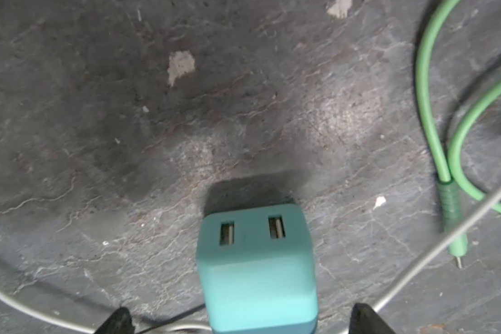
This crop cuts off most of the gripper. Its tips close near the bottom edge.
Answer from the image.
| horizontal and vertical fingertip correction for the teal power block near [256, 265] | right by 0.005 m, then up by 0.013 m |
| the teal power block near [256, 265] approach-axis distance ahead of gripper | 0.011 m |
